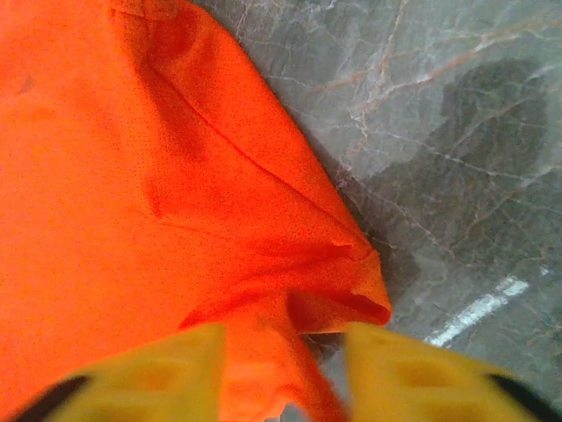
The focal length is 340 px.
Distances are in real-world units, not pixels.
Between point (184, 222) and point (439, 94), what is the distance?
10.5 centimetres

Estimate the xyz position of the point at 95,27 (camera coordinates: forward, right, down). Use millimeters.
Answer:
(158, -88, -84)

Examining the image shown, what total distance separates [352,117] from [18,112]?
0.188 meters

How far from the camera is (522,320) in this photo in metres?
0.115

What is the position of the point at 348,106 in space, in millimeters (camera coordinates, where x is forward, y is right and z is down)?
(124, 23, -37)

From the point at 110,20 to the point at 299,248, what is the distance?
0.363ft

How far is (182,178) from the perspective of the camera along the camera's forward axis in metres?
0.136

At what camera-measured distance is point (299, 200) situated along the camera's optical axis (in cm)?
13.1

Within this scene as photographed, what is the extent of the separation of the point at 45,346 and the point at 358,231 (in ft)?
0.781

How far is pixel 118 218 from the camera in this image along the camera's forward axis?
18.1cm

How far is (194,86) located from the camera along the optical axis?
0.134 meters

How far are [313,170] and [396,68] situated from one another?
0.147ft

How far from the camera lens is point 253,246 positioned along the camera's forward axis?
144 mm

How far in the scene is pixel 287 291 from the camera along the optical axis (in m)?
0.134

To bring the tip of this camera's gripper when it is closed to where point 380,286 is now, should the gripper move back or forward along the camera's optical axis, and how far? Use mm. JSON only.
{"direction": "forward", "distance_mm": 36}

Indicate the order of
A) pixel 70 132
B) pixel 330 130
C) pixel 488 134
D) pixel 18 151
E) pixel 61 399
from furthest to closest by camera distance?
pixel 18 151 → pixel 70 132 → pixel 330 130 → pixel 488 134 → pixel 61 399

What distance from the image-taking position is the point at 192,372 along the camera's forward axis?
65 mm

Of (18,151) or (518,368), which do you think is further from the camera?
(18,151)

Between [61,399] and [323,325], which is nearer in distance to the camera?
[61,399]

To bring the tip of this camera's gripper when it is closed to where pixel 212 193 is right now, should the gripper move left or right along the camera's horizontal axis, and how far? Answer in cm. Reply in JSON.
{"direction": "left", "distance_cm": 2.9}

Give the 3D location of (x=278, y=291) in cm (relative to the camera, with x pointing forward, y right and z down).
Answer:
(13.6, -0.2, 3.3)

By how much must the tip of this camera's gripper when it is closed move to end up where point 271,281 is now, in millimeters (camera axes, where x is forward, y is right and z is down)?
(47, -6, -5)

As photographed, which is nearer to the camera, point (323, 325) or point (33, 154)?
point (323, 325)

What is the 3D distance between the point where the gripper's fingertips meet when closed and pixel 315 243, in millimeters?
45

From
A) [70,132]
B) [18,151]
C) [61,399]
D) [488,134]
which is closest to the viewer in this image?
[61,399]

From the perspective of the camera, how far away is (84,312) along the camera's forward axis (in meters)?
0.210

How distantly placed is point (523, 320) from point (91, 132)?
0.670ft
